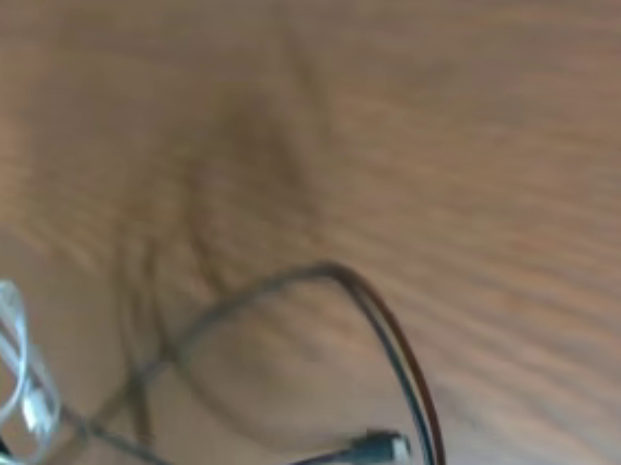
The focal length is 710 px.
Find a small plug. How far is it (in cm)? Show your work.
Location: (382, 446)
Edge pixels: (347, 448), (409, 448)
Span in pixels = 409 - 347 = 62 px
True span: about 3.2 cm
Depth = focal length * true span / span in pixels = 710 * 3.2 / 62 = 36.6 cm
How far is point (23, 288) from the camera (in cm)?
51.1
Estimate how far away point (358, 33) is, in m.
0.364
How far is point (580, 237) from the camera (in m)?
0.297
